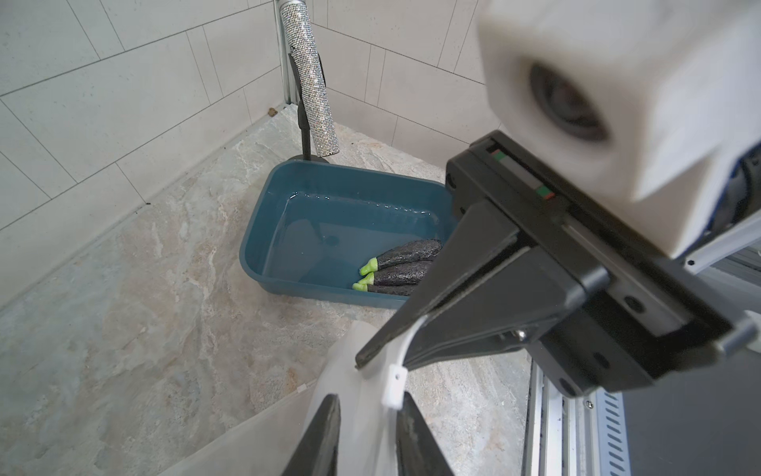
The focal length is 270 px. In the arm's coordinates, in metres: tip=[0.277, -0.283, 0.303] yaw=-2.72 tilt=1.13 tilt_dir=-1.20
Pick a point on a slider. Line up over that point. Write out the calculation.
Slider: pixel (393, 377)
Spot straight below the gripper: (370, 400)
Gap right in the picture ≈ 0.007 m
Gap up in the picture ≈ 0.005 m
Picture right, in the arm's axes = (cos(yaw), sin(yaw)) = (cos(-2.72), sin(-2.72)) = (-0.912, -0.409)
Picture up, in the arm's axes = (-sin(yaw), cos(yaw)) = (0.409, -0.912)
Move = gap right * picture right + gap up * picture up = 0.007 * (-0.912, -0.409) + 0.005 * (0.409, -0.912) = (-0.004, -0.007) m
New position = tip + move = (0.277, -0.283) + (-0.004, -0.007) = (0.273, -0.290) m
Length of the move = sqrt((-0.004)^2 + (-0.007)^2) = 0.008 m
Lined up before moving (within 0.02 m)? 0.008 < 0.02, so yes
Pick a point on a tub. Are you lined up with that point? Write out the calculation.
Tub: pixel (264, 231)
Spot straight below the gripper: (370, 400)
Gap right in the picture ≈ -0.148 m
Gap up in the picture ≈ 0.277 m
Picture right, in the arm's axes = (cos(yaw), sin(yaw)) = (cos(-2.72), sin(-2.72)) = (-0.912, -0.409)
Picture up, in the arm's axes = (-sin(yaw), cos(yaw)) = (0.409, -0.912)
Move = gap right * picture right + gap up * picture up = -0.148 * (-0.912, -0.409) + 0.277 * (0.409, -0.912) = (0.248, -0.192) m
New position = tip + move = (0.277, -0.283) + (0.248, -0.192) = (0.525, -0.475) m
Length of the move = sqrt(0.248^2 + (-0.192)^2) = 0.314 m
Lined up (within 0.02 m)? 0.314 >= 0.02, so no
